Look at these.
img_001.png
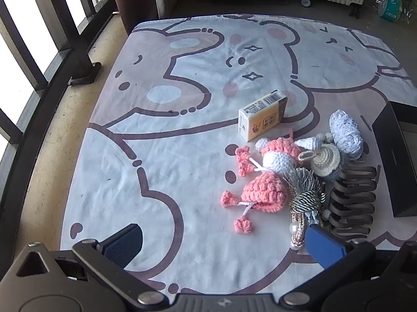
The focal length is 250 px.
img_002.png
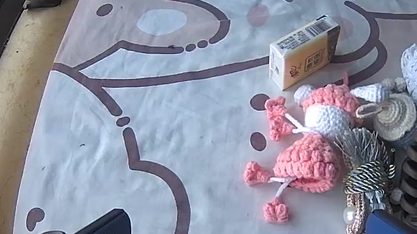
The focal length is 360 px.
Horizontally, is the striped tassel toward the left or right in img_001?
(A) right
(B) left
(A) right
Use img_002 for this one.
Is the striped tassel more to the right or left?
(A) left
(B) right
(B) right
